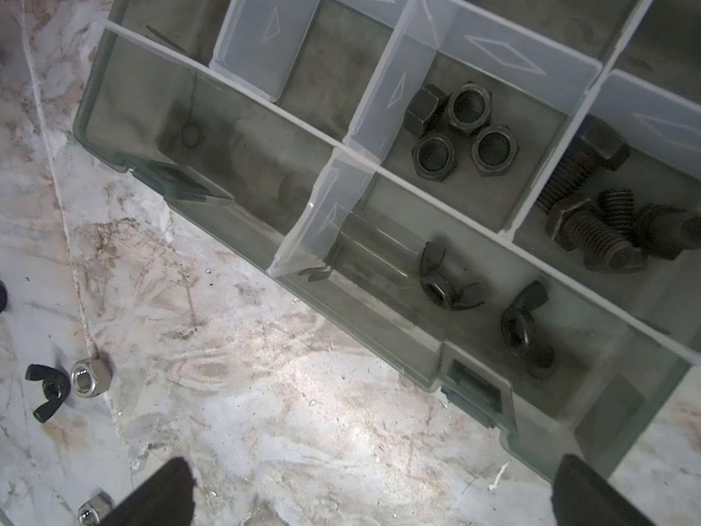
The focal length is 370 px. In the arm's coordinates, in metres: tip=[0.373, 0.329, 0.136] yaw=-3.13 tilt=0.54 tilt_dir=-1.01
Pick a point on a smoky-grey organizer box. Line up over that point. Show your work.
Smoky-grey organizer box: at (273, 45)
Going straight down, the gripper lands at: (417, 388)
Error right in the image: about -0.077 m
Error up in the image: about 0.154 m
Image right, in the arm's axes = (cos(yaw), sin(yaw)) = (cos(-3.13), sin(-3.13)) = (-1.000, -0.012)
Image up, in the arm's axes = (-sin(yaw), cos(yaw)) = (0.012, -1.000)
Move = error right * image right + error up * image up = -0.077 * (-1.000, -0.012) + 0.154 * (0.012, -1.000) = (0.079, -0.153) m
New position = tip + move = (0.373, 0.329) + (0.079, -0.153) = (0.452, 0.176) m
Length of the move = sqrt(0.079^2 + (-0.153)^2) = 0.172 m
Lined up to begin with (within 0.02 m)? 0.172 >= 0.02, so no
